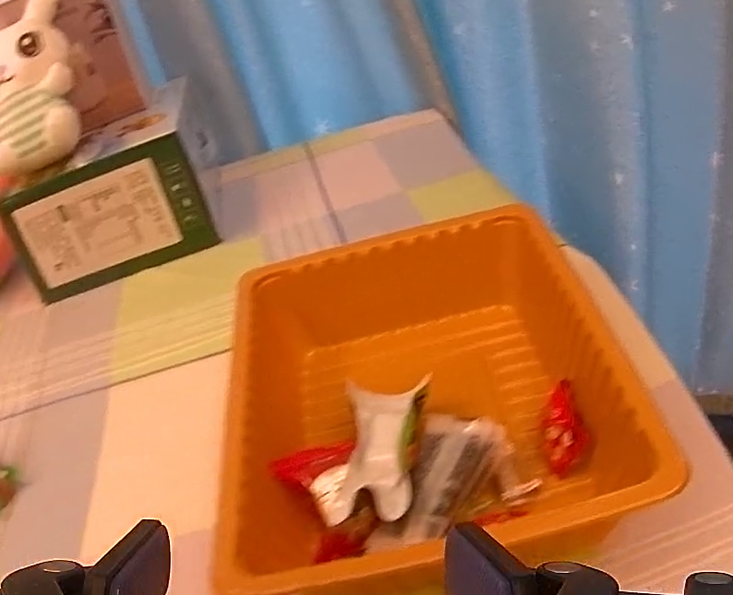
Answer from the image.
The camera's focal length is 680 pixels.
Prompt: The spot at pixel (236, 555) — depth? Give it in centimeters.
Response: Looks like 29.5 centimeters.

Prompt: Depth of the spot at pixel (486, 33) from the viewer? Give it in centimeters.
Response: Approximately 88.4 centimeters.

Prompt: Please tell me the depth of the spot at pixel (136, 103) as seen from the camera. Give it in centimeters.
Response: About 73.8 centimeters from the camera.

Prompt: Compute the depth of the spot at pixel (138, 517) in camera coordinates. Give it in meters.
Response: It's about 0.414 meters away.

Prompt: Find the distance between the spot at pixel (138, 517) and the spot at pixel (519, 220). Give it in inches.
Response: About 13.0 inches apart.

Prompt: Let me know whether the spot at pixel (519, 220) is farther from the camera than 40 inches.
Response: No.

